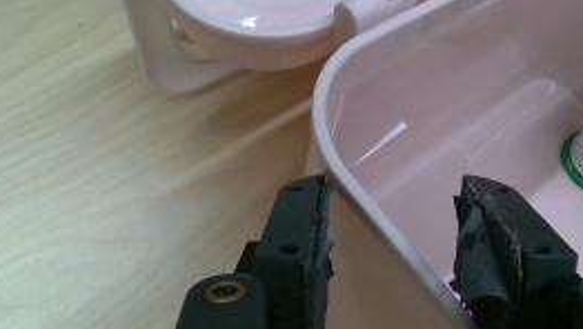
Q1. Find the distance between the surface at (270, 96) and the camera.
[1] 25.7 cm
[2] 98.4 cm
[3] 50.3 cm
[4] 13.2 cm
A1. 1

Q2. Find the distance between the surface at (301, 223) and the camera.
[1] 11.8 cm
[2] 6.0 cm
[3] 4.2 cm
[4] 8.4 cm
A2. 4

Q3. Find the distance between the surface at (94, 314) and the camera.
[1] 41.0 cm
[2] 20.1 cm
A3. 2

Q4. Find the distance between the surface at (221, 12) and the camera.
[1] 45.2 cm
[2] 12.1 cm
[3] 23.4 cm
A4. 2

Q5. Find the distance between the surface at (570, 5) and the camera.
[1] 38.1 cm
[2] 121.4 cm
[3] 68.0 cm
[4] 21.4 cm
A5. 4

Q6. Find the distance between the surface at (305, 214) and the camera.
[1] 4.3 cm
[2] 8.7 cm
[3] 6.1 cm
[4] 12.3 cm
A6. 2

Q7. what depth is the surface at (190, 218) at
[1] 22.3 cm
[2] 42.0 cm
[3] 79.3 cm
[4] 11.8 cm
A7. 1

